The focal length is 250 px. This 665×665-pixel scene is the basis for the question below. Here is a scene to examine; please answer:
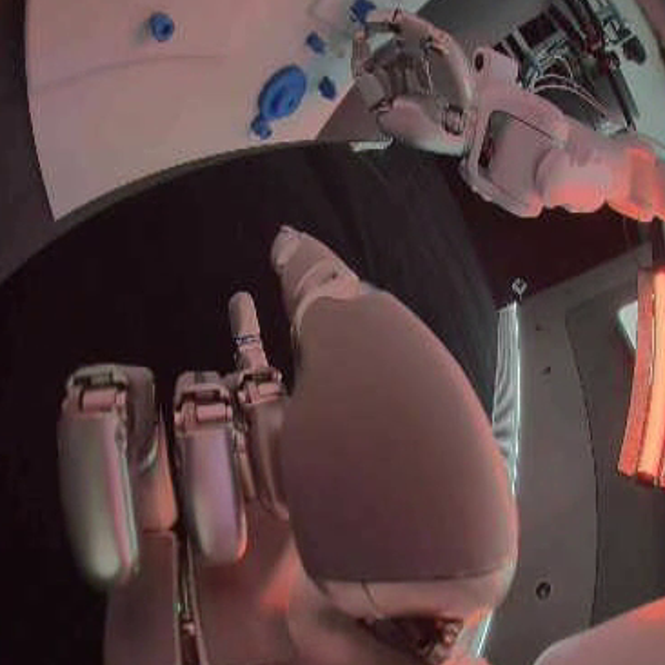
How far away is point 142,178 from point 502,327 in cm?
263.2

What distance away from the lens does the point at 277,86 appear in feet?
0.665

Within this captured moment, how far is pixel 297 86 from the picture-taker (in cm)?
21.9

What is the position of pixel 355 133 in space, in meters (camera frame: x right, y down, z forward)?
(0.055, -0.350, 0.476)

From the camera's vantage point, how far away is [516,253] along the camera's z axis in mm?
2172

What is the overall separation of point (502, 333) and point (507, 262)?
27.53 inches

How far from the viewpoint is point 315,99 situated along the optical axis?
28.3 centimetres

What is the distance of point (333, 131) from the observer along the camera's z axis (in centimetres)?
40.4

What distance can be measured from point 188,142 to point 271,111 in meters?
0.096

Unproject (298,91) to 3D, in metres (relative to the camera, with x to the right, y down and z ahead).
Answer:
(-0.033, -0.219, 0.227)

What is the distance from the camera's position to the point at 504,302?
7.702ft

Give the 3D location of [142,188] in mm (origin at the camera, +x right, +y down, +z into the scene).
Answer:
(-192, -123, 189)

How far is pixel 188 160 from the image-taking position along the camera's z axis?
0.214 meters

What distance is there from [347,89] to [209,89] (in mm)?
234

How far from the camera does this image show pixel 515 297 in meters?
2.279

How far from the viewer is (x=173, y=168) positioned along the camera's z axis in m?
0.205
